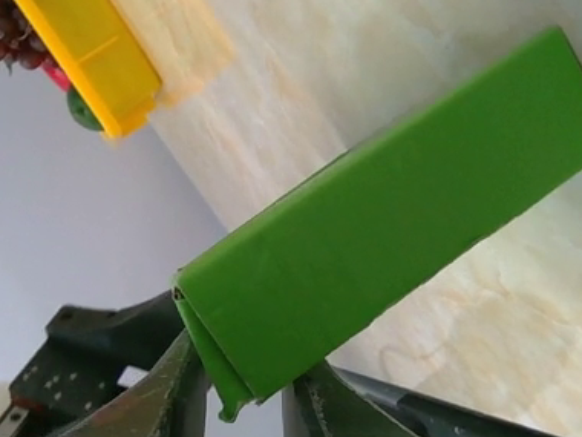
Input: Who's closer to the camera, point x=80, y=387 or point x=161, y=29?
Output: Point x=80, y=387.
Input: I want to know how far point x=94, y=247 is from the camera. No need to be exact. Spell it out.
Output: Eighty-two centimetres.
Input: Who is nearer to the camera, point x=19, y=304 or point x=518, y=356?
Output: Point x=518, y=356.
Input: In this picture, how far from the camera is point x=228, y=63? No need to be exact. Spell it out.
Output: Thirty-one centimetres.
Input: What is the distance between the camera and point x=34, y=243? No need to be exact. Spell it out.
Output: Eighty-one centimetres.
